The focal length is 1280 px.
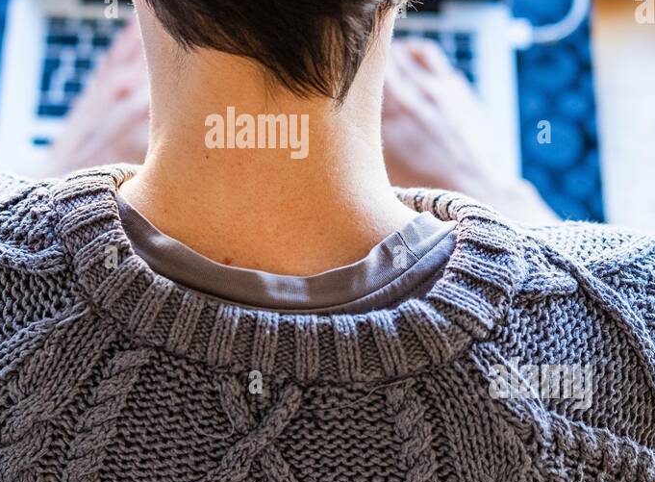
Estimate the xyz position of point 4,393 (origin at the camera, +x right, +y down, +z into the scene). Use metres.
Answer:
(-0.17, 0.08, 0.68)

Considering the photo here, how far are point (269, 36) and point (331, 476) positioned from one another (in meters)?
0.23

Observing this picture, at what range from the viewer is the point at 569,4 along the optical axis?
1.29 m

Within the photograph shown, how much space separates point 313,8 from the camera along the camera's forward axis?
2.08 feet

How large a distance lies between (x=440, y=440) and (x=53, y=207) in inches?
9.5

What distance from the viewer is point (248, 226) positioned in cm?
69

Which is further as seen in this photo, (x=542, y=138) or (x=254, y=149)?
(x=542, y=138)

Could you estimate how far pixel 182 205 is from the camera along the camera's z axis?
0.70 m

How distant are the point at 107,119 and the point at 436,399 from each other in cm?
49

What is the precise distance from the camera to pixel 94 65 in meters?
1.18

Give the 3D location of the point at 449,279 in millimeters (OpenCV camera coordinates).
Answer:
(65, 20, 688)

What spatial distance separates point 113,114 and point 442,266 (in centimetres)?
45

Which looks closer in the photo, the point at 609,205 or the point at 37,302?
the point at 37,302

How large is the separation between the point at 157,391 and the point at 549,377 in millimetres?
205

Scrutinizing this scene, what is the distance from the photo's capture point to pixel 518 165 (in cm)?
111

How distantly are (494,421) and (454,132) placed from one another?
46 cm

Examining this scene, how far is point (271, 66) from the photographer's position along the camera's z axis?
650mm

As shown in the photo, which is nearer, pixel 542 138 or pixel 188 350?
pixel 188 350

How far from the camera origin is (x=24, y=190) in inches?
28.4

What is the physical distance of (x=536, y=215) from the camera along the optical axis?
105 cm

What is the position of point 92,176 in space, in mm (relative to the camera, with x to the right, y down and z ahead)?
(-132, -36, 714)
